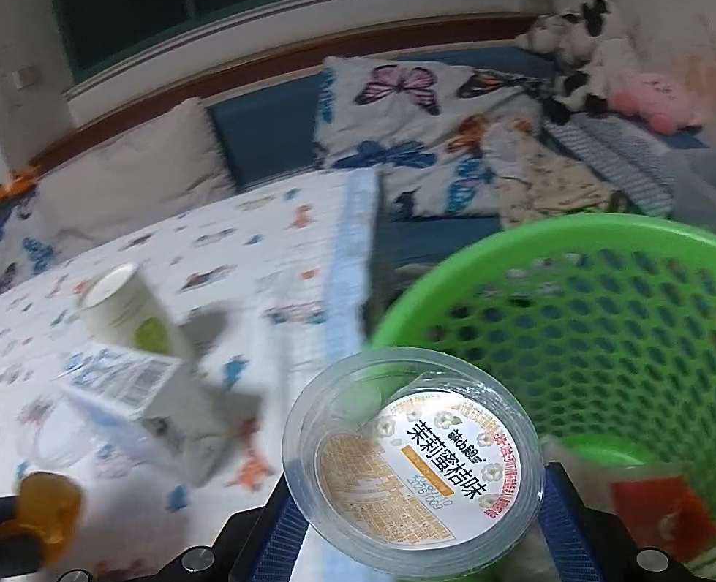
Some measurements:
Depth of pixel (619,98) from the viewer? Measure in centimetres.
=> Its depth is about 87.9 centimetres.
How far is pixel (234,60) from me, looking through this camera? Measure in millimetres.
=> Roughly 1644 millimetres.
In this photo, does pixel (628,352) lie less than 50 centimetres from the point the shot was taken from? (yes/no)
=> yes
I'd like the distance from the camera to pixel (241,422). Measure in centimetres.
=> I'd estimate 26.0 centimetres.
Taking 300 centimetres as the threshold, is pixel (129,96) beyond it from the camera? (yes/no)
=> no
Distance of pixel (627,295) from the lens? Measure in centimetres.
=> Its depth is about 27.8 centimetres.
